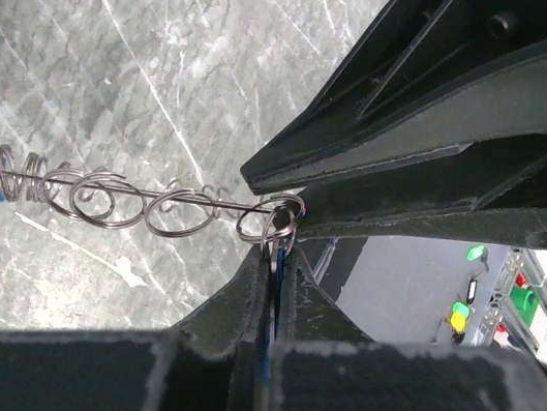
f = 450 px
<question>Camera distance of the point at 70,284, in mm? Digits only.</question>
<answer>350</answer>
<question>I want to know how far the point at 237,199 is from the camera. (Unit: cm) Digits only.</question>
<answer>43.4</answer>
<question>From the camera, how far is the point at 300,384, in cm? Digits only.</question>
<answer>3.2</answer>
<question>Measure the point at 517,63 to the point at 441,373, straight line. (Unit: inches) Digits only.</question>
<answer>2.8</answer>
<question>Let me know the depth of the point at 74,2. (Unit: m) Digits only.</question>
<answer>0.325</answer>
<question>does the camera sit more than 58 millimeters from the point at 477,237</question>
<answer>Yes.</answer>
